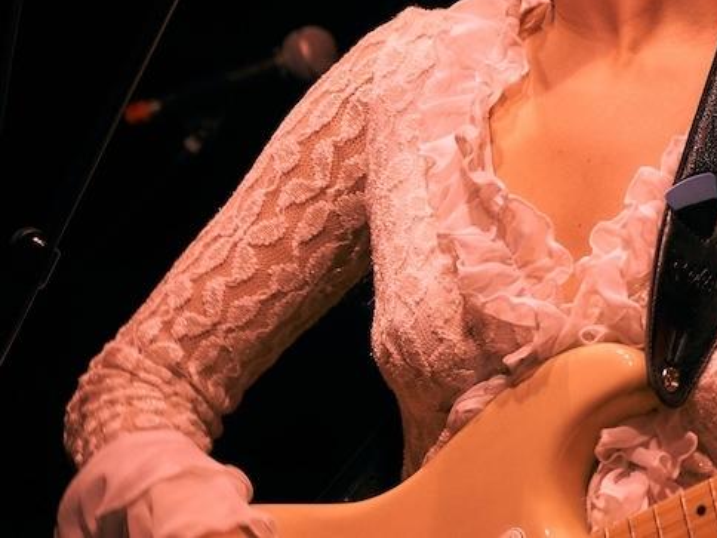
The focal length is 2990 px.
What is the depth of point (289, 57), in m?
2.207
